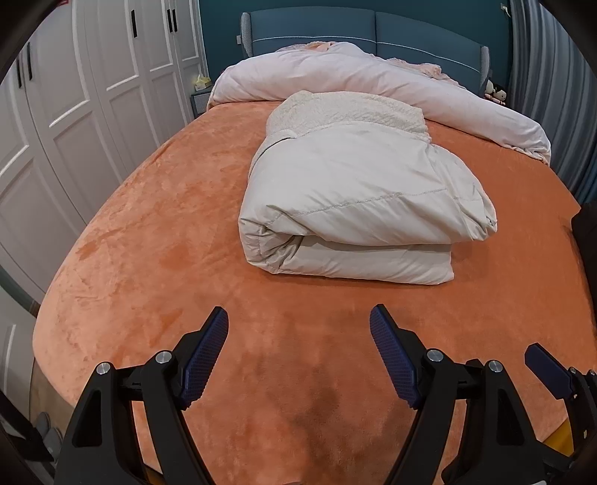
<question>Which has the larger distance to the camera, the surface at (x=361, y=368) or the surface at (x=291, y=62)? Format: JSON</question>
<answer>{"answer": "surface at (x=291, y=62)"}</answer>
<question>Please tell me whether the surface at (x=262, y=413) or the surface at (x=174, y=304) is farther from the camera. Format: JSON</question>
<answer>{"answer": "surface at (x=174, y=304)"}</answer>
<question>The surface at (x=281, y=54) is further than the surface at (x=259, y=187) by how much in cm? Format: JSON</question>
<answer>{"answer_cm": 49.7}</answer>
